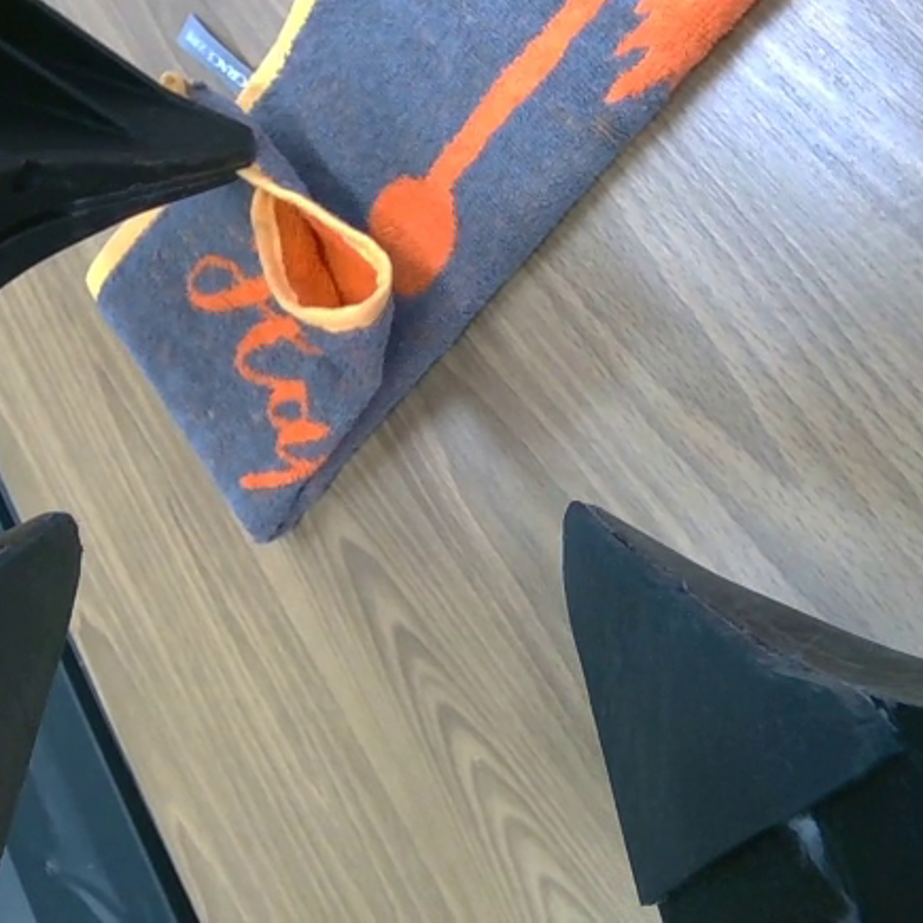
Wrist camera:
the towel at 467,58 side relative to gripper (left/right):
right
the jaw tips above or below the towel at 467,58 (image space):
below
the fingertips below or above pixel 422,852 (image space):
above
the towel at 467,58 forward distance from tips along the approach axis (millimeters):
158
